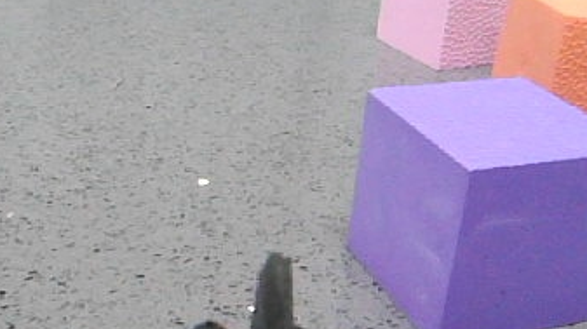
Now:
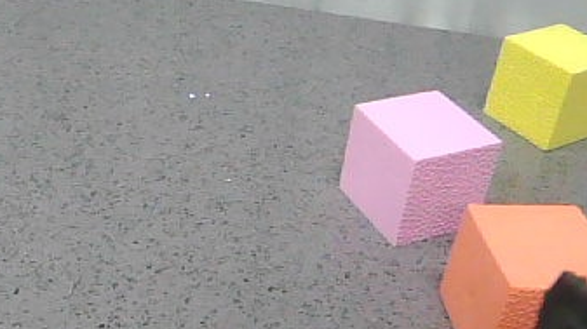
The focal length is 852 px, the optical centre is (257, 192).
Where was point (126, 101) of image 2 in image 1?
out of view
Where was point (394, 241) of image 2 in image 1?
[437, 65]
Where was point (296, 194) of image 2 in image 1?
[334, 42]
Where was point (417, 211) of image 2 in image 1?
[458, 29]
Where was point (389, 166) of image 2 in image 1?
out of view
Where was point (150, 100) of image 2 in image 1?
out of view
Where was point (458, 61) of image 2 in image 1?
out of view
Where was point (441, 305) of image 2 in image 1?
hidden
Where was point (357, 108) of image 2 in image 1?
out of view
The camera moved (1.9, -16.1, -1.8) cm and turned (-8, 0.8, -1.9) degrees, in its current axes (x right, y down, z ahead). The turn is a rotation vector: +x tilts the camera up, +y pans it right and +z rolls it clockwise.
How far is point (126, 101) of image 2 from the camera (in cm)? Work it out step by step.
In image 1: out of view, so can't triangulate
Depth ≈ 58.9 cm
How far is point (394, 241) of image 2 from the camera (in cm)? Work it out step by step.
In image 1: (437, 65)
Lens distortion: small
Corrected for the turn = (437, 65) rotated by (8, -0.8, 1.9) degrees = (436, -53)
Parallax in y = -53 - 241 = -294 px
Pixels from centre = -53 - 192 = -245 px
Depth = (focal length × move down - pixels from centre × move ahead) / parallax = (852 × (-16.1) - (-245) × (-1.8)) / (-294) = (-13717.2 - 441) / (-294) = -14158.2 / (-294) = 48.2 cm
